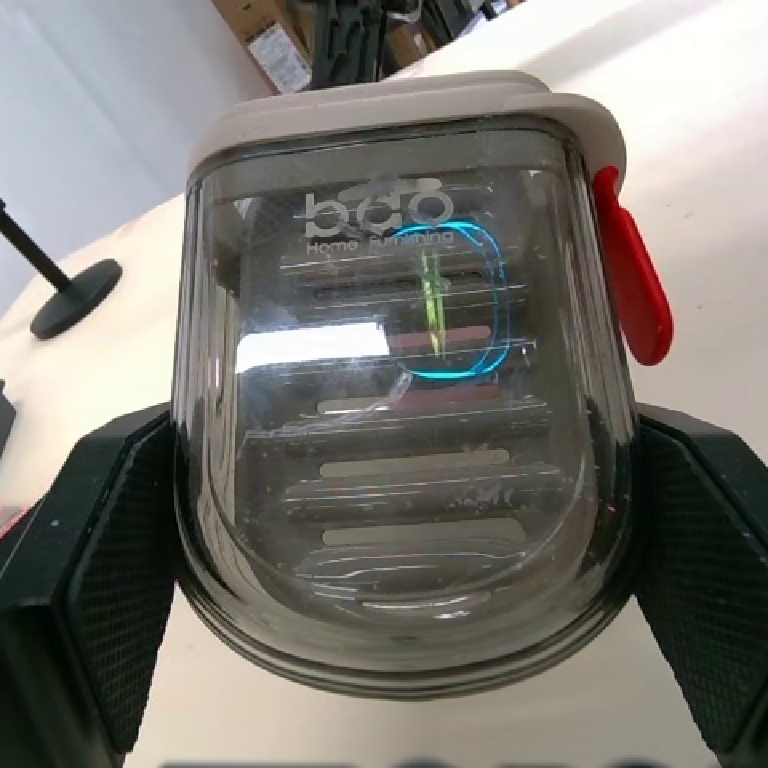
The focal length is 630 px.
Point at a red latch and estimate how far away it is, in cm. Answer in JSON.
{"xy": [642, 303], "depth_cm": 9.7}
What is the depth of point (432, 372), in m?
0.090
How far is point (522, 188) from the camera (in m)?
0.093
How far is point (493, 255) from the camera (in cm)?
9.2
